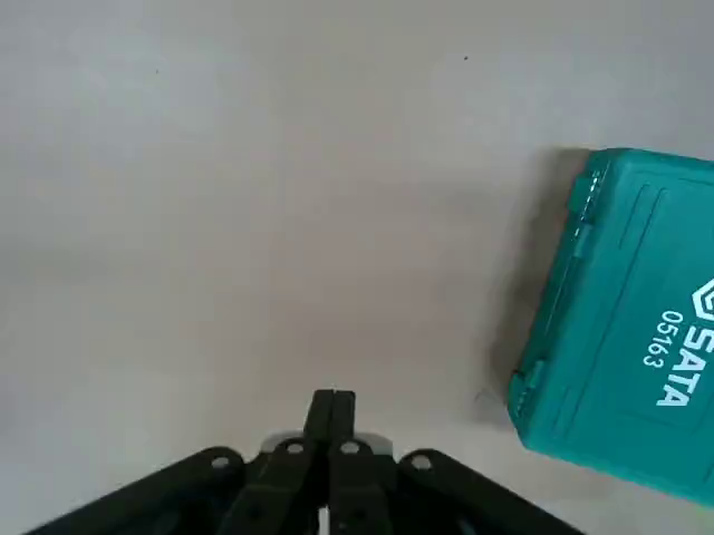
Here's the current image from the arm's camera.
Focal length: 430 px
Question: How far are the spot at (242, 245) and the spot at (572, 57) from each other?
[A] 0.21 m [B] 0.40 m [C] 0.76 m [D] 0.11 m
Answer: B

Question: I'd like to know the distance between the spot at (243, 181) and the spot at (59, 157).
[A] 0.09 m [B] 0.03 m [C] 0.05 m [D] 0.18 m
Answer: D

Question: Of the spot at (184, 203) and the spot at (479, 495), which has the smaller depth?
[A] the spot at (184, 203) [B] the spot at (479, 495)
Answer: B

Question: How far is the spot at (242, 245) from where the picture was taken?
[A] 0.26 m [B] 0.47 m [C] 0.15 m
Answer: B

